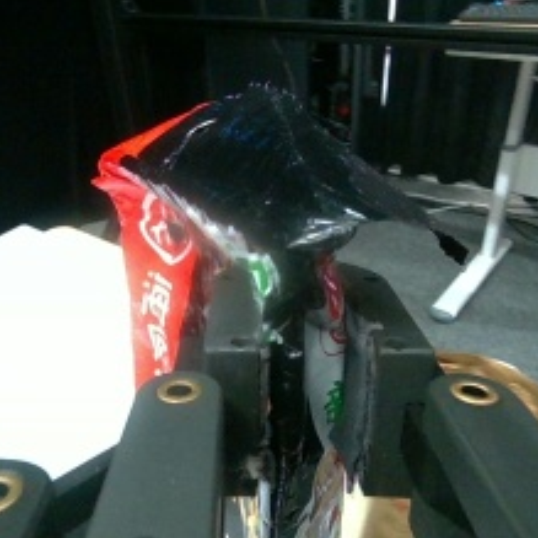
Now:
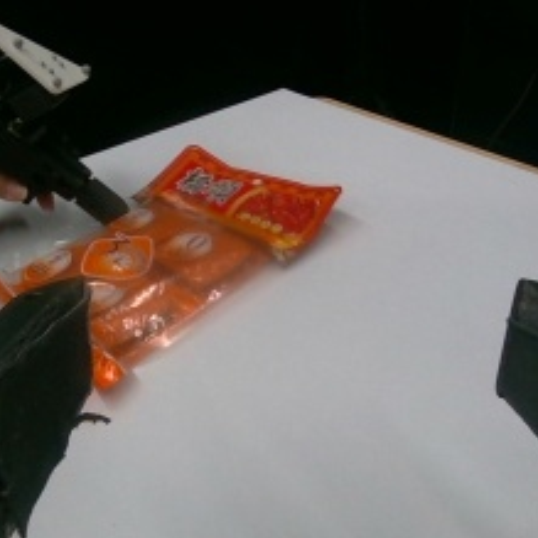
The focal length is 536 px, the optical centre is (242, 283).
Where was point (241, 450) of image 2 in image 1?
out of view
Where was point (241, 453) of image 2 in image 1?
out of view
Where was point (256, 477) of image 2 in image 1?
out of view
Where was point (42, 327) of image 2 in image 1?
on the gripper
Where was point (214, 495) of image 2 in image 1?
out of view
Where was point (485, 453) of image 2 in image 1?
out of view
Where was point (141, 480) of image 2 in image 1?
out of view
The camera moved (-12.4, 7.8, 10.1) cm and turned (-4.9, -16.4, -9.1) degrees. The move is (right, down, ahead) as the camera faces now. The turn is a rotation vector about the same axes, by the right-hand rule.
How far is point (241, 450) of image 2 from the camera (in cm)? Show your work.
Match in image 1: out of view, so can't triangulate
Estimated depth ≈ 28.0 cm
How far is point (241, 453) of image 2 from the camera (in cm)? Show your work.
Match in image 1: out of view, so can't triangulate
Estimated depth ≈ 27.9 cm
